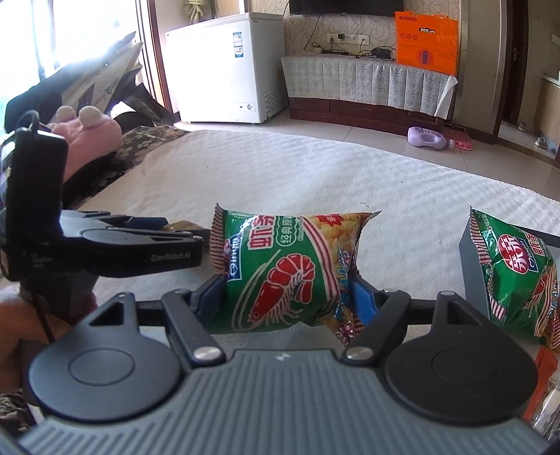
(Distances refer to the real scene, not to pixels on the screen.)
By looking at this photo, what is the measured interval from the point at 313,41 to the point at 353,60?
606 millimetres

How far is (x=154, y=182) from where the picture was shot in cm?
40.3

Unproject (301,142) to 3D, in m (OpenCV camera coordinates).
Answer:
(0.030, -0.137, 0.475)

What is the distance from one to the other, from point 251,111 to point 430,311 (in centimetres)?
191.9

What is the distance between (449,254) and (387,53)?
1959 mm

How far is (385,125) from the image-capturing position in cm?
164.2

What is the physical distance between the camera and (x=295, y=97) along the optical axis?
1.815 m

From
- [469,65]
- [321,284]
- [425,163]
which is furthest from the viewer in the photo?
[469,65]

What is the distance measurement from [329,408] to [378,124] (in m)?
1.869

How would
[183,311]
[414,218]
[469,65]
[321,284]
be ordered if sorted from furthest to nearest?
1. [469,65]
2. [414,218]
3. [321,284]
4. [183,311]

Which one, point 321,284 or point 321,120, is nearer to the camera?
point 321,284

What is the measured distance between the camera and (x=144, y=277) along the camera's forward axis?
244 mm

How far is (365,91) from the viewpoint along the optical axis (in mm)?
1549

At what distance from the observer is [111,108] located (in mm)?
894

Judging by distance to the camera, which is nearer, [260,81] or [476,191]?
[476,191]

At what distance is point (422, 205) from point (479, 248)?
0.499ft

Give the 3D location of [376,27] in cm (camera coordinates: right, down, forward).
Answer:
(70.5, -144.8, 152.5)

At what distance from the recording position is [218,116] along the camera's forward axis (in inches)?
76.36

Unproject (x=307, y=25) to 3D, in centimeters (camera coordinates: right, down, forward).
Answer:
(18.5, -157.5, 172.5)

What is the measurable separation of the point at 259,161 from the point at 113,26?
120.1cm

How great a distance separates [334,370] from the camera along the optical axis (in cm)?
5.1

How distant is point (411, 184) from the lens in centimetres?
34.8

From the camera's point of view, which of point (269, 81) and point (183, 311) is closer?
point (183, 311)
